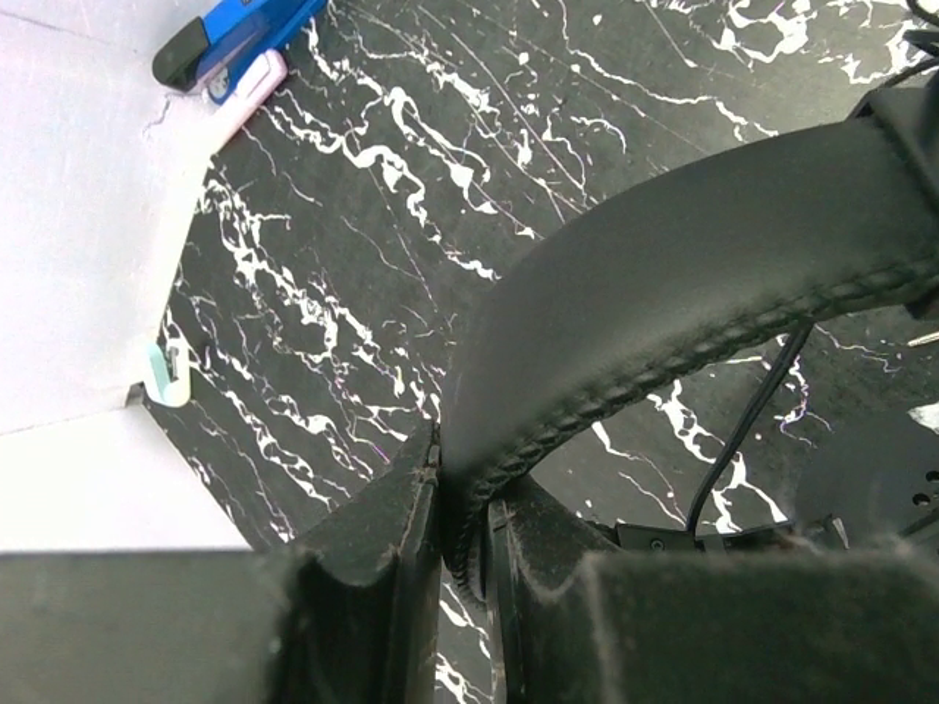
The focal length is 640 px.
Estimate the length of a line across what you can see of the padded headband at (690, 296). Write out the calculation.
Physical size ≈ 7.5 cm
Edges: (442, 465), (899, 155)
Size in the image = sqrt((899 - 442)^2 + (465 - 155)^2) = 552 px
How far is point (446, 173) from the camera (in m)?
0.42
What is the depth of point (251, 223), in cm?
54.7
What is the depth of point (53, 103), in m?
0.48
